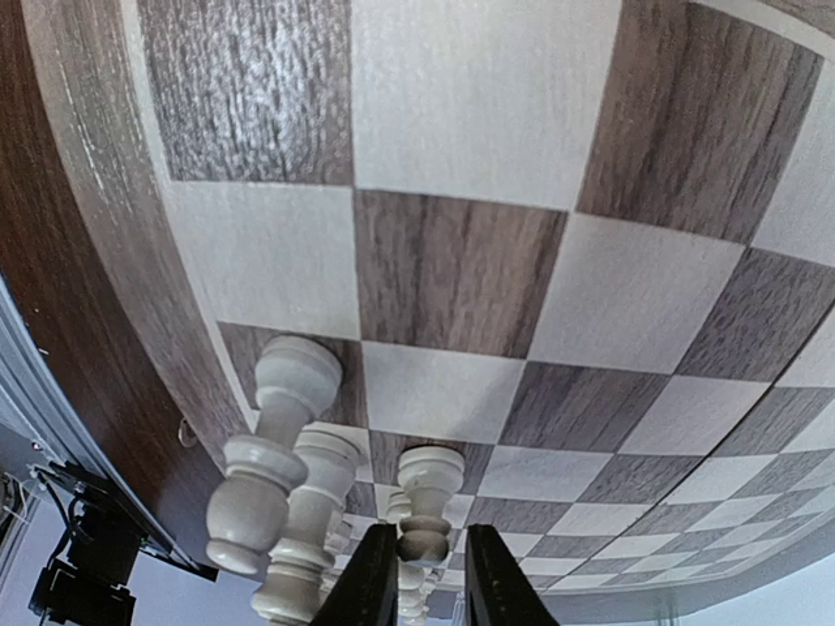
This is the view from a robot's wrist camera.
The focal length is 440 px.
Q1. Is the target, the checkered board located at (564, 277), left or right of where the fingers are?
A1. right

